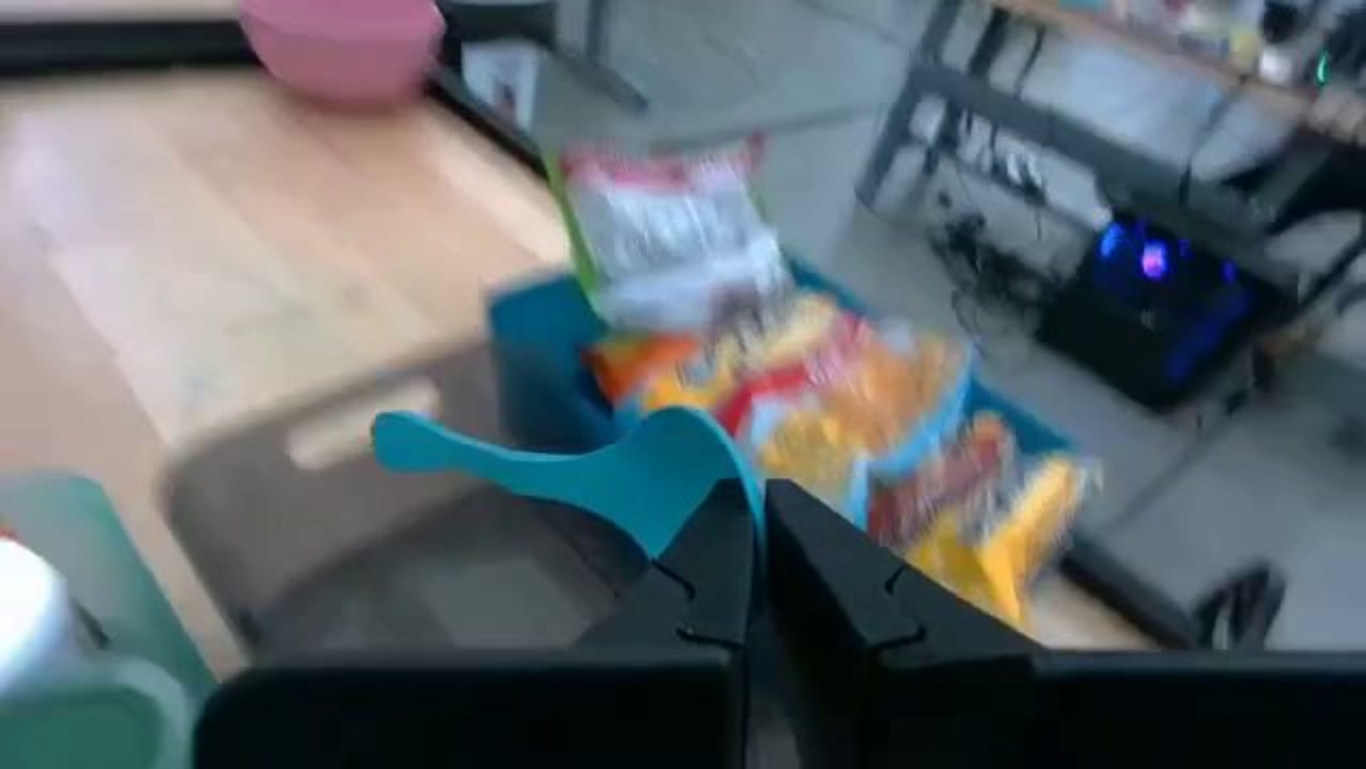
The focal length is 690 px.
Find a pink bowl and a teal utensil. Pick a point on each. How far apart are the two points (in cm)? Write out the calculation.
Pink bowl: pixel (348, 50), depth ≈ 50.8 cm
Teal utensil: pixel (643, 481), depth ≈ 13.8 cm
Offset across the image ≈ 36.1 cm
Depth offset = 50.8 - 13.8 = 37.0 cm
Total distance = √(offset across the image² + depth offset²) = √(36.1² + 37.0²) = 51.7 cm
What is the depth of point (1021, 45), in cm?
277.6
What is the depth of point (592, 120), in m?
2.68
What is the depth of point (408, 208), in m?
0.48
